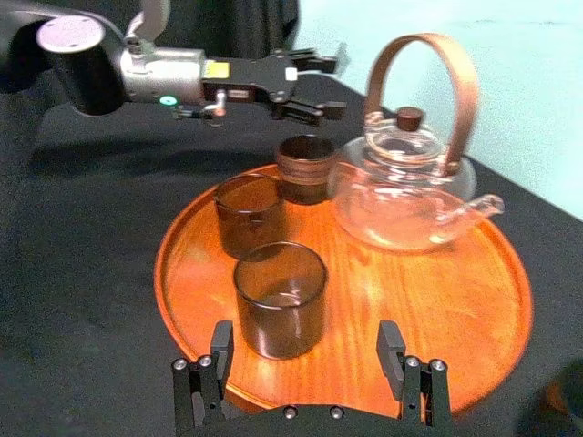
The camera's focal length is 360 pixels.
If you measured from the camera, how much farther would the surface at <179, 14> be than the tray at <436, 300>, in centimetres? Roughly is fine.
I'd say 58 centimeters.
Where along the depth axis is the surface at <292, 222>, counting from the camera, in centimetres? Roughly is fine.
I'd say 40 centimeters.
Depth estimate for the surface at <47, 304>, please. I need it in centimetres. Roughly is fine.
The camera is 31 centimeters from the surface at <47, 304>.
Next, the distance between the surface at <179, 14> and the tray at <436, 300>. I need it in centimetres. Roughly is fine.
Roughly 92 centimeters in a straight line.
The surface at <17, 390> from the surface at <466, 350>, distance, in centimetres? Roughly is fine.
Roughly 32 centimeters in a straight line.
